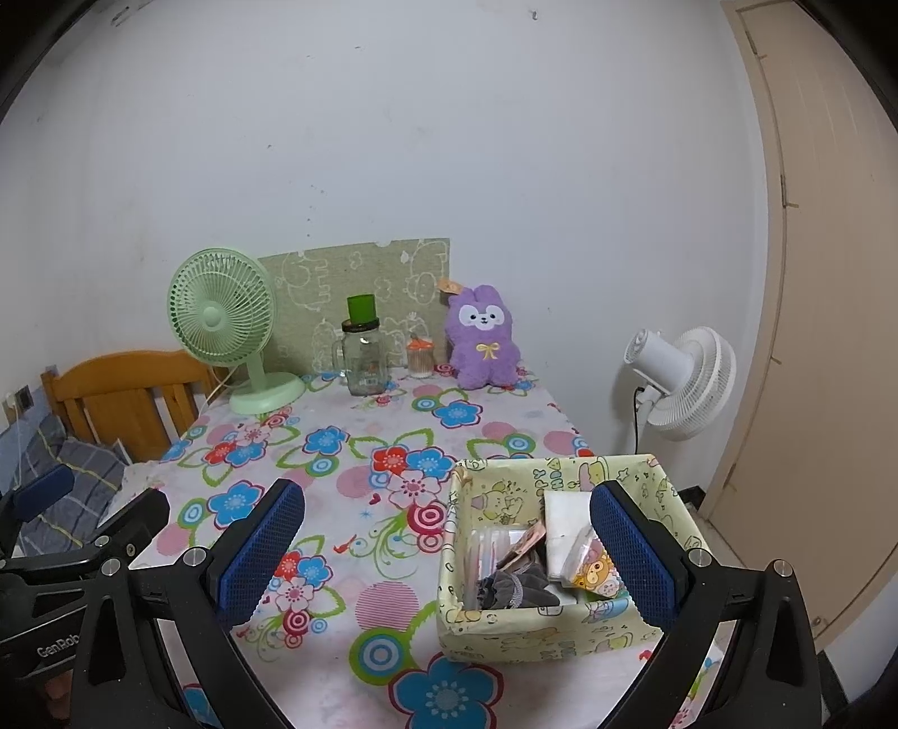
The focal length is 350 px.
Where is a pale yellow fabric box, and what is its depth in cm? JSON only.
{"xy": [562, 623], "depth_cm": 15.8}
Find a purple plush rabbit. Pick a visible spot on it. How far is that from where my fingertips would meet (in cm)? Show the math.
Where the fingertips would meet: at (449, 480), depth ≈ 12.9 cm
Purple plush rabbit: at (484, 340), depth ≈ 65.4 cm
Ahead = object depth − fingertip depth = 65.4 − 12.9 = 52.5 cm
Right of the fingertips ≈ 7.2 cm
Down from the fingertips ≈ -12.2 cm
Distance = √(ahead² + right² + down²) = √(52.5² + 7.2² + (-12.2)²) = 54.4 cm
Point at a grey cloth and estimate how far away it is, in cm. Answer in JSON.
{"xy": [514, 589], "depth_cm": 20.7}
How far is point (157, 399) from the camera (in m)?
0.729
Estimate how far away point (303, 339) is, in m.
0.741
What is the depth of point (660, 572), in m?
0.062
